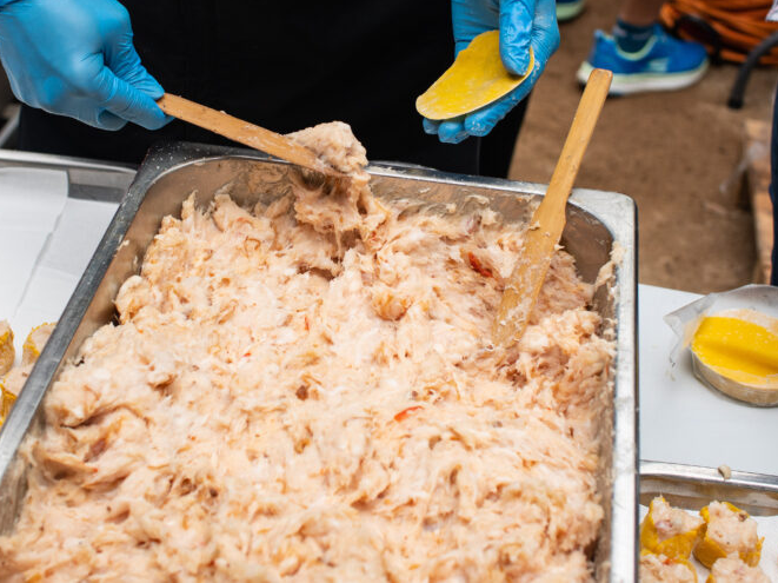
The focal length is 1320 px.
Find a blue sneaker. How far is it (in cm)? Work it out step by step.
Position in the image: (646, 64)
Edge pixels: (582, 65), (709, 63)
Apparent size = sqrt((709 - 582)**2 + (65 - 63)**2) = 127 px
Real size ~ 21.9 cm
Depth = focal length * real size / apparent size = 1320 * 21.9 / 127 = 227.6 cm
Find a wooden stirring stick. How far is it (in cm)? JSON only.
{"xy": [233, 130], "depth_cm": 92.8}
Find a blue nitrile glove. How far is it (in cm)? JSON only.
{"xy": [499, 4], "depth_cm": 97.3}
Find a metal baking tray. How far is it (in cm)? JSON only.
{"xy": [751, 491], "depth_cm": 86.9}
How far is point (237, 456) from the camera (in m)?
0.815
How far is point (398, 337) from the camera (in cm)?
89.7
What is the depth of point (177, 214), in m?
0.970
